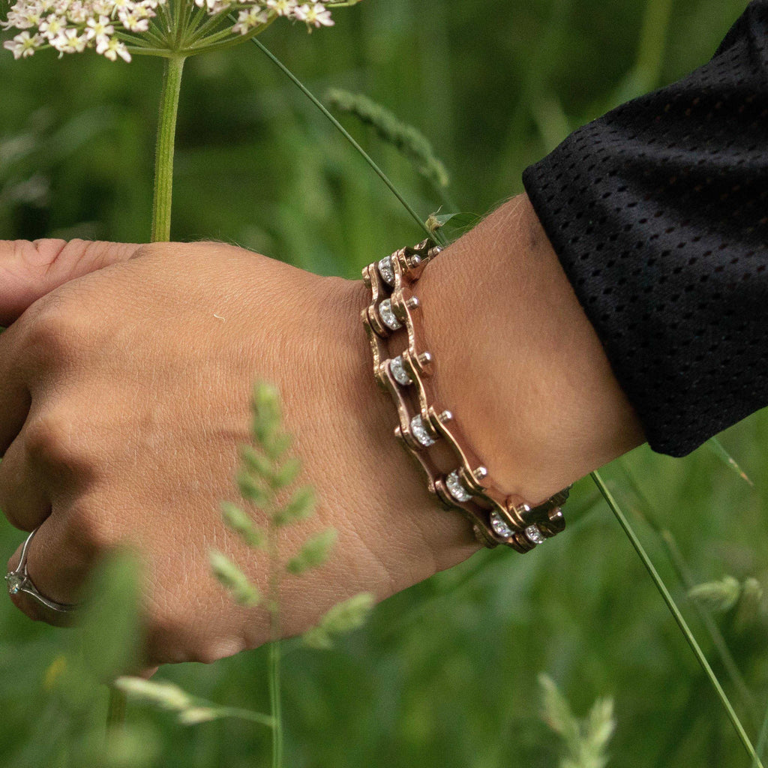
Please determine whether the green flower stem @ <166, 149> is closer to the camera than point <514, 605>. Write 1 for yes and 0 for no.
1
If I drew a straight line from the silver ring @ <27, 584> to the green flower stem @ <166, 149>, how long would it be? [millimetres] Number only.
107
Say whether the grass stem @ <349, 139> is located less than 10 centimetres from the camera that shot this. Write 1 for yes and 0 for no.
0
